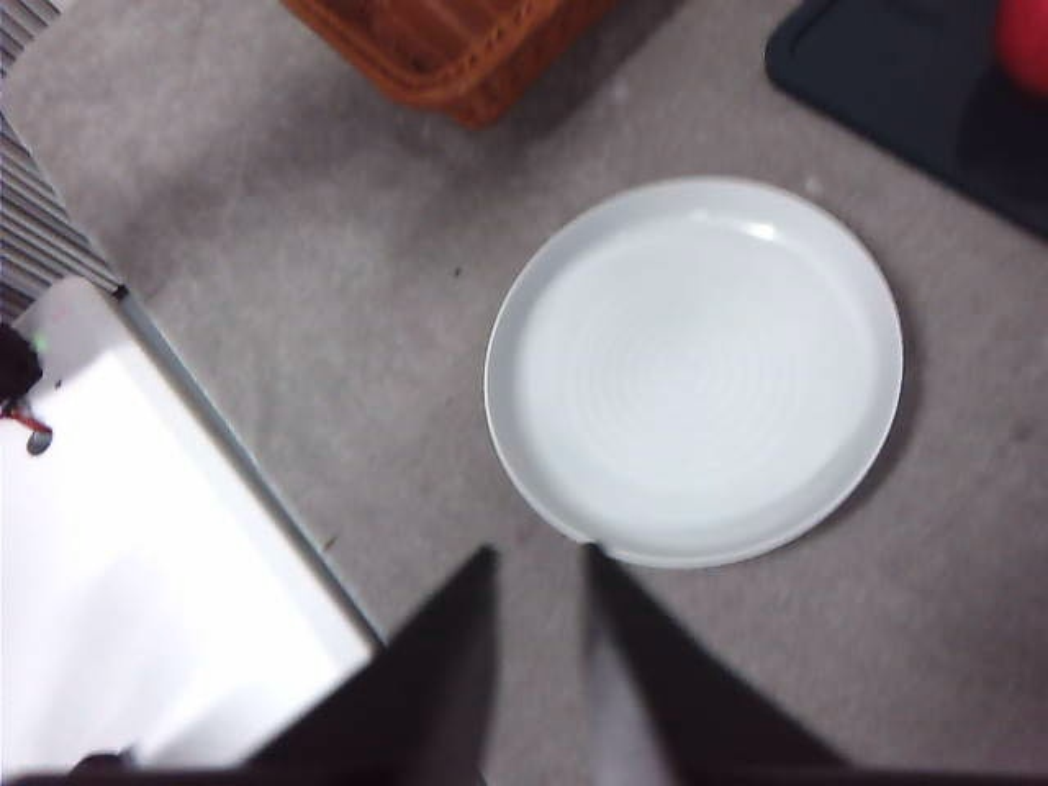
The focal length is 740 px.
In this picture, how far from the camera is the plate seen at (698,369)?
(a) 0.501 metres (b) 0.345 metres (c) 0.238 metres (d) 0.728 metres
(b) 0.345 metres
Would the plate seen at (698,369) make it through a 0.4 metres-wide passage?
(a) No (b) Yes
(b) Yes
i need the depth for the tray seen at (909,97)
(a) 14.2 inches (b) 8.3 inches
(a) 14.2 inches
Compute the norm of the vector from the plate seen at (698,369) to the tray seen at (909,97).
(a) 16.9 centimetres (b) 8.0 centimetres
(a) 16.9 centimetres
